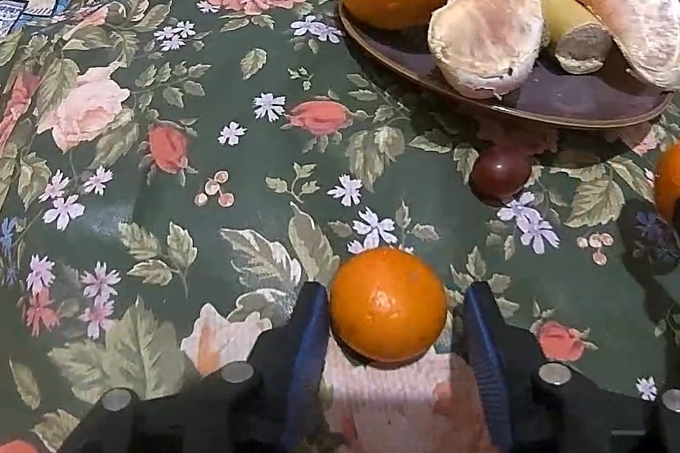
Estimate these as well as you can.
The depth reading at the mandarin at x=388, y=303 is 10.5 cm.
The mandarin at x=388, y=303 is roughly 3.2 cm across.
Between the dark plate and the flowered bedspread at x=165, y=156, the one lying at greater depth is the dark plate.
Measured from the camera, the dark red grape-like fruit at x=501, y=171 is 15.4 cm away.
